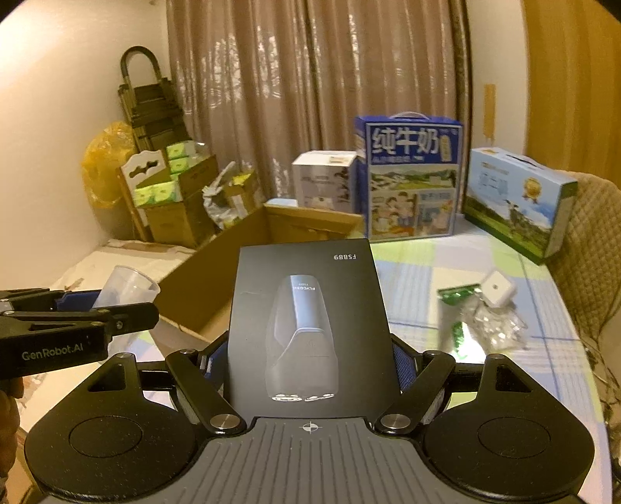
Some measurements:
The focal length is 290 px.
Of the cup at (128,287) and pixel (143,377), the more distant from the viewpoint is the cup at (128,287).
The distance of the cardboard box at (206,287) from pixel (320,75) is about 138.1 cm.
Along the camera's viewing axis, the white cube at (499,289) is 42.7 cm out.
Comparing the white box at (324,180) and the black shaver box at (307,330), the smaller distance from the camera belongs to the black shaver box.
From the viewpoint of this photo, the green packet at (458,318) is 39.2 cm away.
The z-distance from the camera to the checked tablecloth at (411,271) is 55.8 cm.
